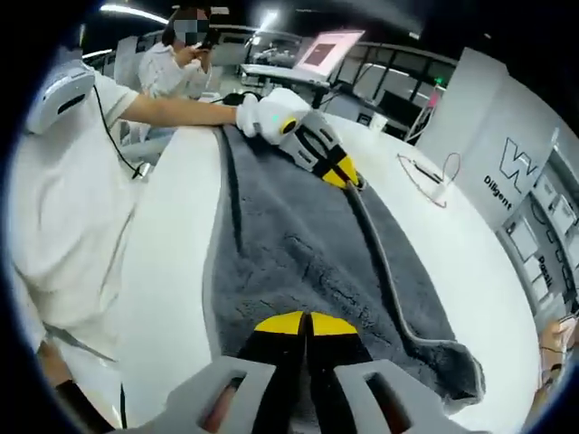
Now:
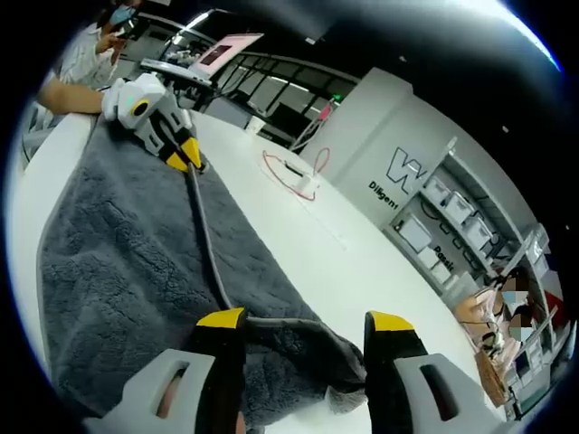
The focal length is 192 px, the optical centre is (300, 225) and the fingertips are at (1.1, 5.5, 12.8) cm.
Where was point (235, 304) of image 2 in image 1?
[409, 326]
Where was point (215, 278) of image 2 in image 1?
[395, 305]
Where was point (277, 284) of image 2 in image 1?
[433, 306]
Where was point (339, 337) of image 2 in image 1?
[473, 356]
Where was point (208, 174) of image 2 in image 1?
[367, 192]
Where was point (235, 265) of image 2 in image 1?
[406, 290]
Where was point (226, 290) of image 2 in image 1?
[403, 315]
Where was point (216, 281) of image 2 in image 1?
[396, 308]
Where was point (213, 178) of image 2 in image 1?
[373, 197]
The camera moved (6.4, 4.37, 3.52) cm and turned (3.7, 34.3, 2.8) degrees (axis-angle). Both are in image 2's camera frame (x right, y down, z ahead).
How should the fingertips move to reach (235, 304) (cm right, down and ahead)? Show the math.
In image 1: (409, 326)
Lens distortion: too large to triangulate
Depth: about 14.2 cm
Right of the camera: about -5.3 cm
Down from the camera: about 6.5 cm
From the fingertips = (right, down, depth) - fingertips = (-5.3, 6.5, 14.2) - (1.1, 5.5, 12.8) = (-6.4, 1.0, 1.4) cm
Is that point where the fingertips would close? no
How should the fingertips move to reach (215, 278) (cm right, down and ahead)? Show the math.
In image 1: (395, 305)
Lens distortion: too large to triangulate
Depth: about 14.3 cm
Right of the camera: about -7.0 cm
Down from the camera: about 4.4 cm
From the fingertips = (right, down, depth) - fingertips = (-7.0, 4.4, 14.3) - (1.1, 5.5, 12.8) = (-8.1, -1.1, 1.5) cm
Is that point where the fingertips would close? no
